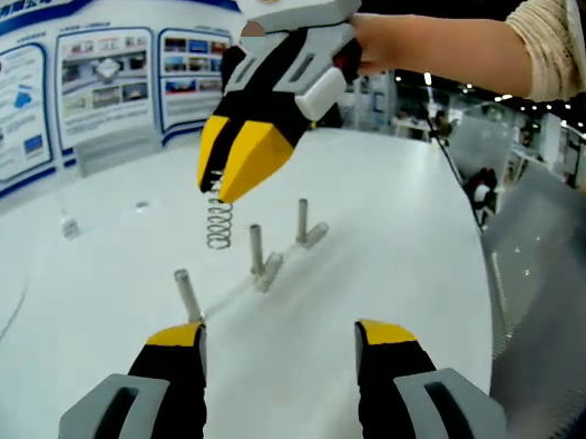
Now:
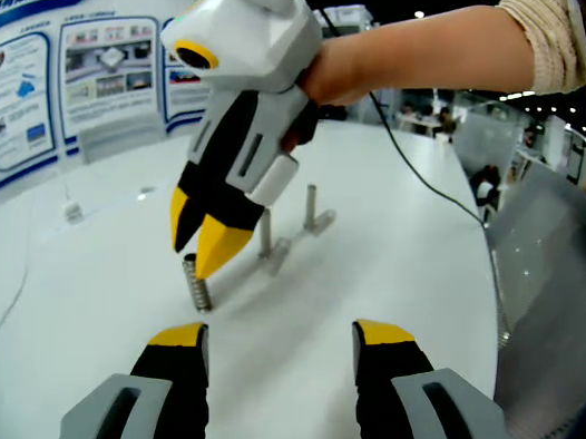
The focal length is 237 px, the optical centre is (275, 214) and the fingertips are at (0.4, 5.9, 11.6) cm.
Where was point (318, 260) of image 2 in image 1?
[309, 273]
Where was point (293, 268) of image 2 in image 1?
[285, 282]
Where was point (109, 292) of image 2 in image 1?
[106, 306]
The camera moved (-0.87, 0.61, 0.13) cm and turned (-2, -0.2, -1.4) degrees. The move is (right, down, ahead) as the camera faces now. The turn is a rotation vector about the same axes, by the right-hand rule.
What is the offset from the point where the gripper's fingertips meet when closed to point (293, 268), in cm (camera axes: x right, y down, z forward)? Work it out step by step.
Match in image 1: (285, 282)
Lens distortion: small
Without the rotation = (285, 282) rotated by (2, 0.2, 1.4) degrees = (284, 273)
Disparity in x = 284 − 293 = -9 px, too small to triangulate
Depth ≈ 24.3 cm
Right of the camera ≈ 1.9 cm
Down from the camera ≈ 5.7 cm
Offset = (right, down, depth) − fingertips = (1.9, 5.7, 24.3) − (0.4, 5.9, 11.6) = (1.5, -0.2, 12.7) cm
Is that point where the fingertips would close? no
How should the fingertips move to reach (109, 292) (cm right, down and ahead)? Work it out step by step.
Match in image 1: (106, 306)
Lens distortion: too large to triangulate
Depth ≈ 19.6 cm
Right of the camera ≈ -17.6 cm
Down from the camera ≈ 8.3 cm
Offset = (right, down, depth) − fingertips = (-17.6, 8.3, 19.6) − (0.4, 5.9, 11.6) = (-18.0, 2.4, 8.0) cm
Is that point where the fingertips would close? no
